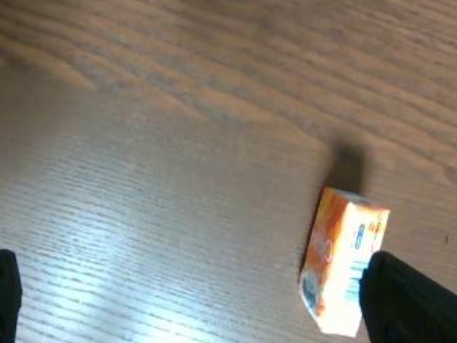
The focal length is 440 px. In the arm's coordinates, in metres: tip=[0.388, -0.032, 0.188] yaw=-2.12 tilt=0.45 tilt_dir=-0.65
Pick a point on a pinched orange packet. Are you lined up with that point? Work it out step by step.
Pinched orange packet: pixel (349, 228)
Going straight down, the gripper lands at: (171, 168)
Error right in the picture ≈ 0.098 m
Error up in the picture ≈ -0.027 m
Picture right, in the arm's axes = (cos(yaw), sin(yaw)) = (cos(-2.12), sin(-2.12)) = (-0.522, -0.853)
Picture up, in the arm's axes = (-sin(yaw), cos(yaw)) = (0.853, -0.522)
Move = error right × picture right + error up × picture up = 0.098 × (-0.522, -0.853) + (-0.027) × (0.853, -0.522) = (-0.074, -0.070) m
New position = tip + move = (0.388, -0.032) + (-0.074, -0.070) = (0.314, -0.102) m
Distance to move = √((-0.074)² + (-0.070)²) = 0.102 m
Lined up (within 0.02 m)? 0.102 ≥ 0.02, so no
